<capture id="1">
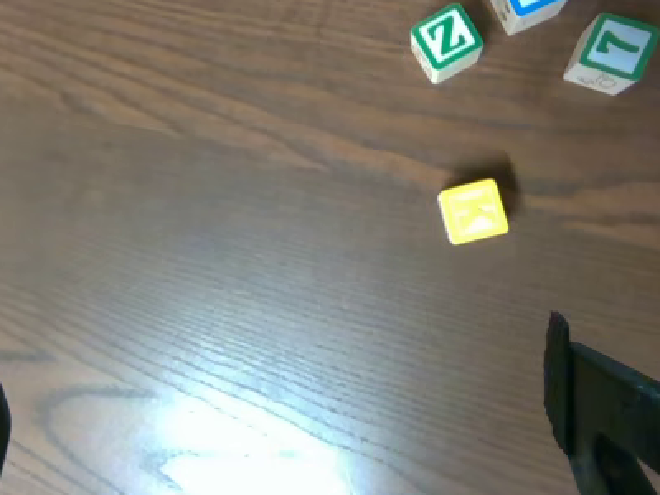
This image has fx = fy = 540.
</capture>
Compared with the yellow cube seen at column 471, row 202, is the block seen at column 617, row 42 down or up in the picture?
up
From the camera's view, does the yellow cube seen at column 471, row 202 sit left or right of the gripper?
right
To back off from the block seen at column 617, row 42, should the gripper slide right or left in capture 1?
left
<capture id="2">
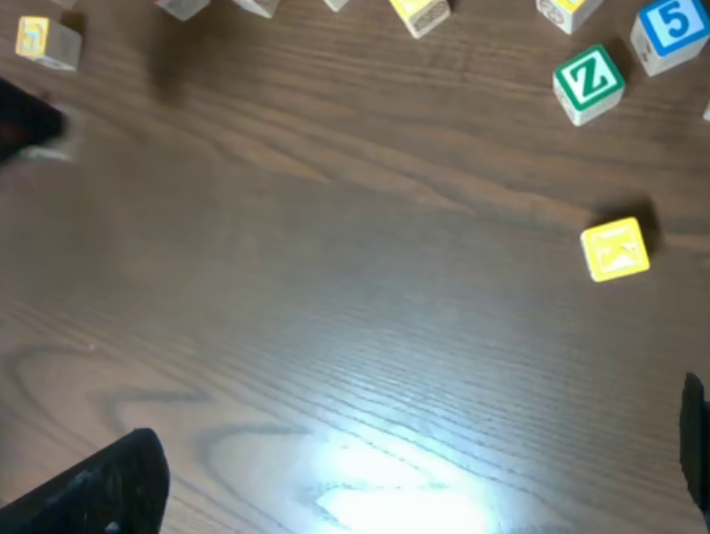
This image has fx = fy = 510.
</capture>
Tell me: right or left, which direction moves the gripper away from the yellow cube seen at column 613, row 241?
left
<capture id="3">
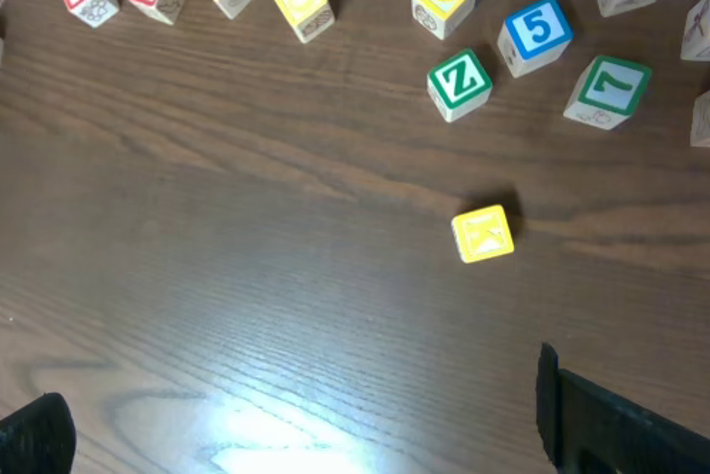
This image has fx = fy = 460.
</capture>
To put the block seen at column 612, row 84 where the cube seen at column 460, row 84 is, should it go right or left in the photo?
left
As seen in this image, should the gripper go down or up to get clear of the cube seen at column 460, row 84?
down
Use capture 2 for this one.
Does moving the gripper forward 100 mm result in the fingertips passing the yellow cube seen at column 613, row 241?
no
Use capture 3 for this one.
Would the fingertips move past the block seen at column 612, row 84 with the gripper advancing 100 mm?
no
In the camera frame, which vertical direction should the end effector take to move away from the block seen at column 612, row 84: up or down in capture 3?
down
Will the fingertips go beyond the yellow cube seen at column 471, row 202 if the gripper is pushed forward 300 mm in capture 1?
yes
